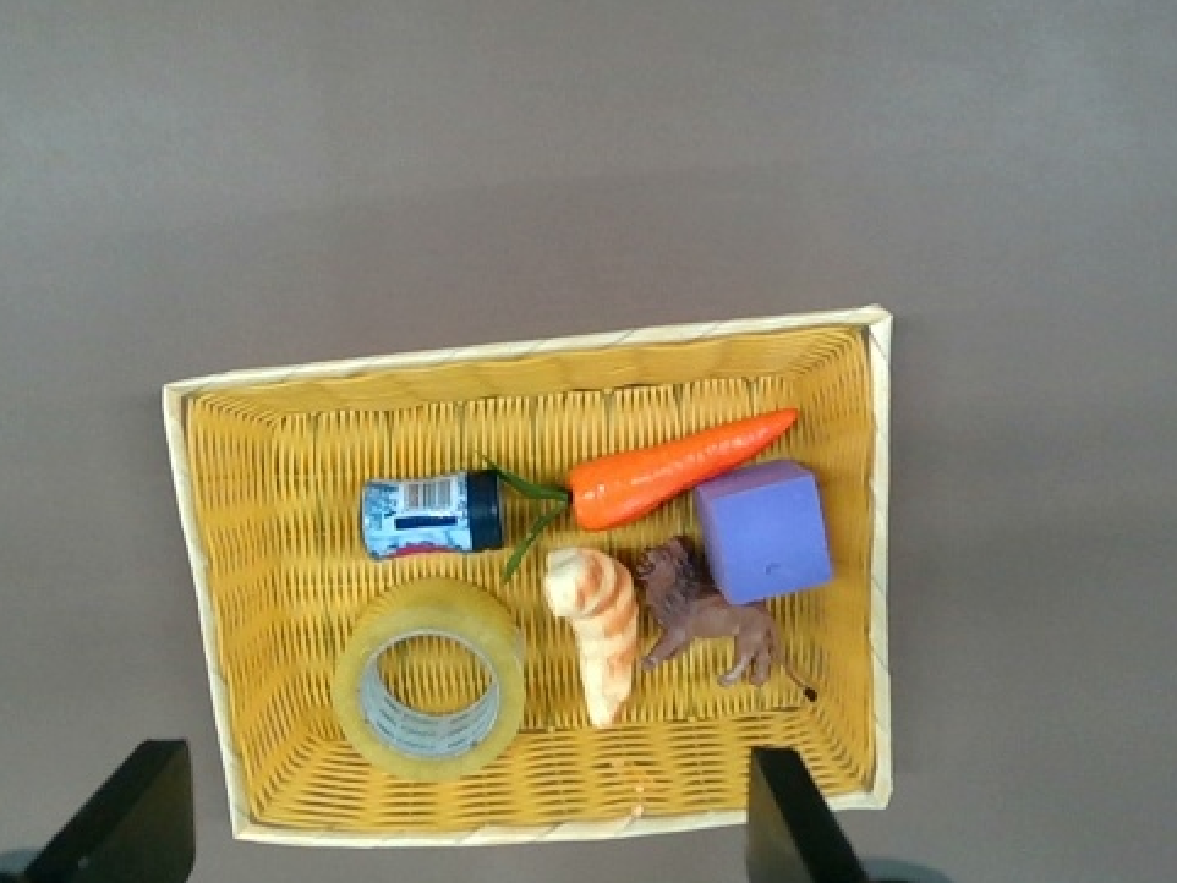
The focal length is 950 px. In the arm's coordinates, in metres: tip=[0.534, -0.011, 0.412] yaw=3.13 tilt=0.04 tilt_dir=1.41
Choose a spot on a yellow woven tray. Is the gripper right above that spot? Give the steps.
Yellow woven tray: at (277, 446)
Where the gripper would land: (521, 416)
Offset right in the image: about -0.146 m
Offset up in the image: about -0.017 m
Image right, in the arm's axes = (cos(yaw), sin(yaw)) = (cos(3.13), sin(3.13)) = (-1.000, 0.012)
Image up, in the arm's axes = (-sin(yaw), cos(yaw)) = (-0.012, -1.000)
Move = offset right * image right + offset up * image up = -0.146 * (-1.000, 0.012) + (-0.017) * (-0.012, -1.000) = (0.146, 0.015) m
Target = tip + move = (0.534, -0.011) + (0.146, 0.015) = (0.680, 0.004) m
Distance to move = sqrt(0.146^2 + 0.015^2) = 0.147 m
Lined up (within 0.02 m)? 0.147 >= 0.02, so no
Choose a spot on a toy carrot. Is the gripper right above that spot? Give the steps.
Toy carrot: at (615, 487)
Where the gripper would land: (521, 416)
Offset right in the image: about 0.052 m
Offset up in the image: about -0.036 m
Image right, in the arm's axes = (cos(yaw), sin(yaw)) = (cos(3.13), sin(3.13)) = (-1.000, 0.012)
Image up, in the arm's axes = (-sin(yaw), cos(yaw)) = (-0.012, -1.000)
Move = offset right * image right + offset up * image up = 0.052 * (-1.000, 0.012) + (-0.036) * (-0.012, -1.000) = (-0.052, 0.037) m
Target = tip + move = (0.534, -0.011) + (-0.052, 0.037) = (0.482, 0.026) m
Distance to move = sqrt((-0.052)^2 + 0.037^2) = 0.064 m
Lined up (within 0.02 m)? 0.064 >= 0.02, so no
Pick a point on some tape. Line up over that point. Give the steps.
Tape: at (419, 744)
Where the gripper would land: (521, 416)
Offset right in the image: about -0.063 m
Offset up in the image: about -0.192 m
Image right, in the arm's axes = (cos(yaw), sin(yaw)) = (cos(3.13), sin(3.13)) = (-1.000, 0.012)
Image up, in the arm's axes = (-sin(yaw), cos(yaw)) = (-0.012, -1.000)
Move = offset right * image right + offset up * image up = -0.063 * (-1.000, 0.012) + (-0.192) * (-0.012, -1.000) = (0.065, 0.191) m
Target = tip + move = (0.534, -0.011) + (0.065, 0.191) = (0.599, 0.180) m
Distance to move = sqrt(0.065^2 + 0.191^2) = 0.202 m
Lined up already (within 0.02 m)? 0.202 >= 0.02, so no
